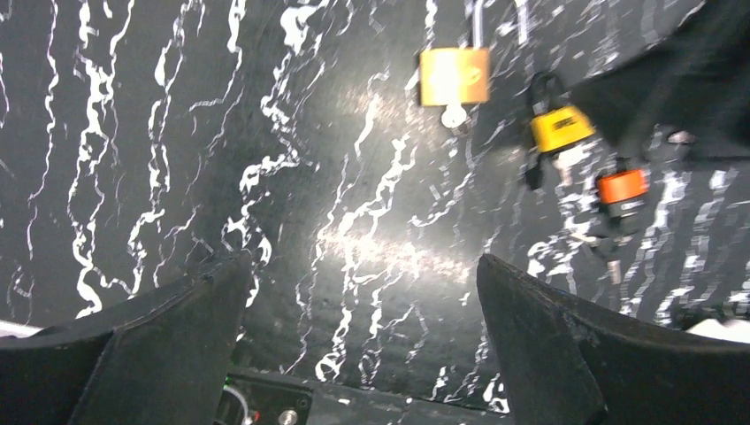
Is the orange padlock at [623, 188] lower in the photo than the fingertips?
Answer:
no
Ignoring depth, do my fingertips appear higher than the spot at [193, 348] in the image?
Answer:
yes
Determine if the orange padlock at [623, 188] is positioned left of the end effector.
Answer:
no
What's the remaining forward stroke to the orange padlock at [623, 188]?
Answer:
19.8 centimeters
